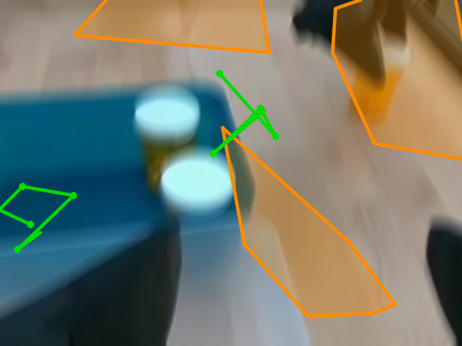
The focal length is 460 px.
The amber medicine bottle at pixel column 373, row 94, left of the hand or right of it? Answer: right
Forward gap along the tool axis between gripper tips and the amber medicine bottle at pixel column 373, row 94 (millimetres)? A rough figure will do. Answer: 331
